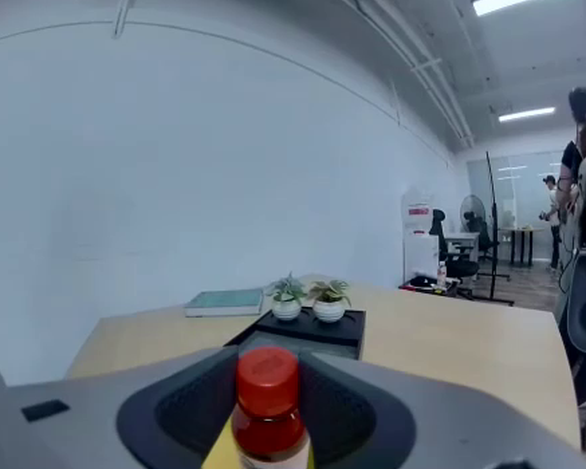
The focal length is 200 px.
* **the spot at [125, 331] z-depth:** 442 mm
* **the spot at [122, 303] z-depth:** 580 mm
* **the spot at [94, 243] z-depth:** 533 mm
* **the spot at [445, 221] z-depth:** 3409 mm
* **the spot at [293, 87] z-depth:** 1189 mm
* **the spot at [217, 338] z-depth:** 448 mm
